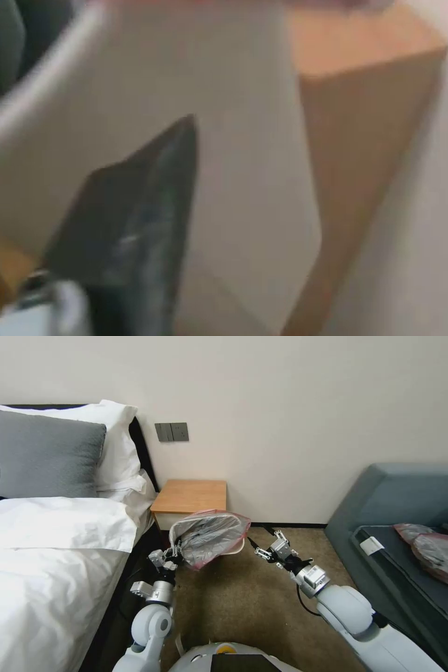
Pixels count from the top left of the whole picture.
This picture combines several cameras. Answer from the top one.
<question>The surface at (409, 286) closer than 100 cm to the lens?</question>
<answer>Yes.</answer>
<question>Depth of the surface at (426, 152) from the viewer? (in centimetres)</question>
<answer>Roughly 66.4 cm.</answer>
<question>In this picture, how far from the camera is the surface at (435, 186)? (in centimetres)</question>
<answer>About 66.4 cm from the camera.</answer>
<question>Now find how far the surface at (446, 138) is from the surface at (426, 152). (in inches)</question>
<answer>1.1 in or so.</answer>
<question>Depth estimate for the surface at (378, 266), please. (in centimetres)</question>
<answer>Roughly 73.4 cm from the viewpoint.</answer>
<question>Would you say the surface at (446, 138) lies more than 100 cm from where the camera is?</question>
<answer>No.</answer>
